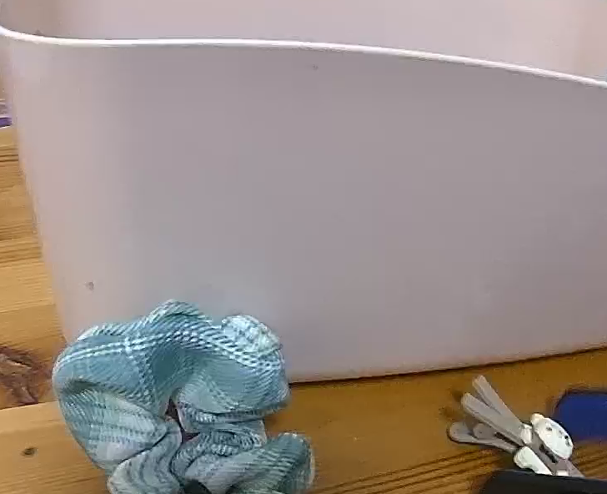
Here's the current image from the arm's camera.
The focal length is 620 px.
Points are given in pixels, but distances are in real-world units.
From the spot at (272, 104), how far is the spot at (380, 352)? Around 0.10 meters.
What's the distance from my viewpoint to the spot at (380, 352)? Close to 0.19 meters.
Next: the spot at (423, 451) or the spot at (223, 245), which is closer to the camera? The nearer one is the spot at (223, 245).
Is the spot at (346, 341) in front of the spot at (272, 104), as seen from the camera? No.
